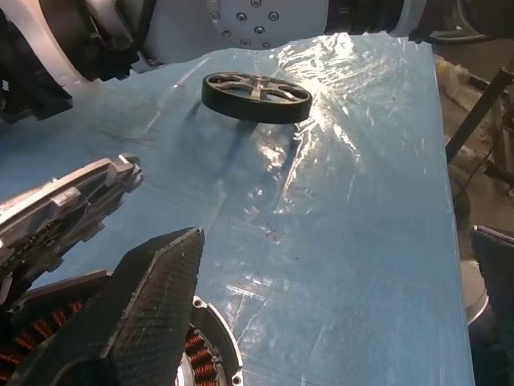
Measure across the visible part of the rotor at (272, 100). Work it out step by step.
Physical size ~ 7.6 cm
Endpoints: (202, 91), (311, 105)
Size in the image = sqrt((311 - 202)**2 + (105 - 91)**2) = 110 px
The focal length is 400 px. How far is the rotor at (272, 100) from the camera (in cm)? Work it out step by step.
Distance = focal length * physical size / size in the image = 400 * 7.6 / 110 = 27.6 cm
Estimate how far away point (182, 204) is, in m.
0.230
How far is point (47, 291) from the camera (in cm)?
14.0
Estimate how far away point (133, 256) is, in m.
0.077
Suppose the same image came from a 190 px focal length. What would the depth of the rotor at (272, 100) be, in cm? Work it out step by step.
Distance = focal length * physical size / size in the image = 190 * 7.6 / 110 = 13.1 cm
